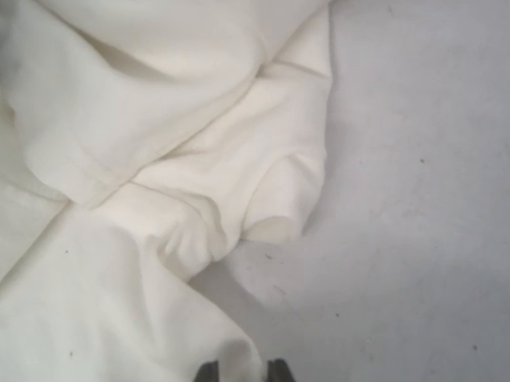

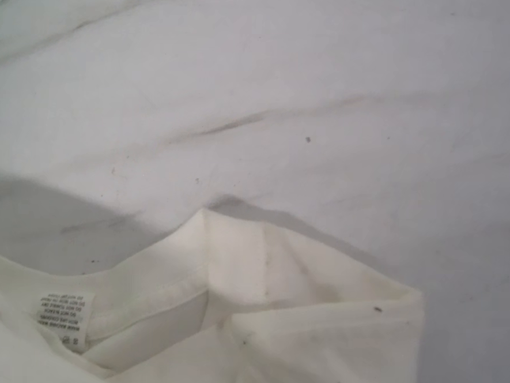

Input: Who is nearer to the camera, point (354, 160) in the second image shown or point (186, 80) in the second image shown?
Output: point (354, 160) in the second image shown
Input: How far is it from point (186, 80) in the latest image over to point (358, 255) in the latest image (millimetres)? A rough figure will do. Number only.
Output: 113
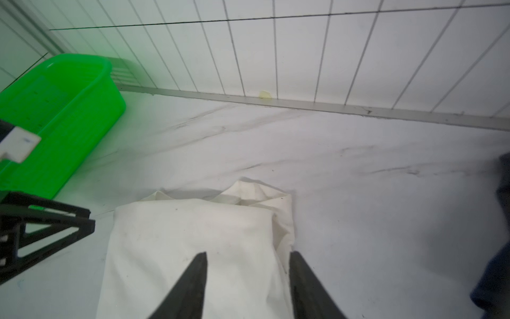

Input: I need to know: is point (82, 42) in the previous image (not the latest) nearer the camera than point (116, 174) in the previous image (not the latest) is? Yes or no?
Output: No.
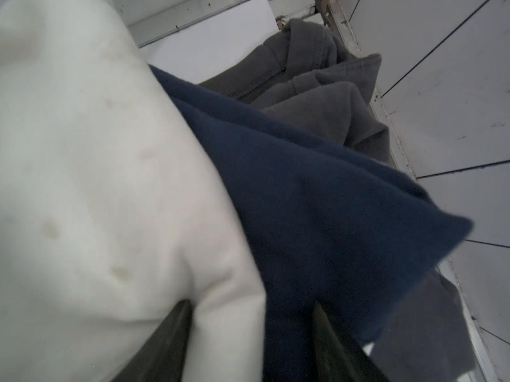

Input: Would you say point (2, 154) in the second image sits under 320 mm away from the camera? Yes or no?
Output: Yes.
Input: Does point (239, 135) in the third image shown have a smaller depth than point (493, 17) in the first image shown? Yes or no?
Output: No.
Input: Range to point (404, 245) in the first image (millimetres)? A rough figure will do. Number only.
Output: 104
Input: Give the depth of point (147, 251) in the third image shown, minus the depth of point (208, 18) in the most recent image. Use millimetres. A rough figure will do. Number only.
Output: 81
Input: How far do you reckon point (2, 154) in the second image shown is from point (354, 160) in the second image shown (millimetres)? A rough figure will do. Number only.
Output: 185
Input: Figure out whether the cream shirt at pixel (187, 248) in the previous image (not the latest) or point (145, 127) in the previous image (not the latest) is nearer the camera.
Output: cream shirt at pixel (187, 248) in the previous image (not the latest)
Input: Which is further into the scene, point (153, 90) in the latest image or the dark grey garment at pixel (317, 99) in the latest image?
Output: dark grey garment at pixel (317, 99) in the latest image
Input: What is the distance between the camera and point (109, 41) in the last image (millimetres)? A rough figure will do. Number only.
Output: 83
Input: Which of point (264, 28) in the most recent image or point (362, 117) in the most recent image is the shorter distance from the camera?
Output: point (362, 117) in the most recent image
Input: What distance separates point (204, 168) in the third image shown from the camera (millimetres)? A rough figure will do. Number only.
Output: 329
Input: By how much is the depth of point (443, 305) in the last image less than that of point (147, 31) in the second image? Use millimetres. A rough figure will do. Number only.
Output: 90
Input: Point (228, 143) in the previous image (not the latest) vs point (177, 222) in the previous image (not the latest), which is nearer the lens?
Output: point (177, 222) in the previous image (not the latest)
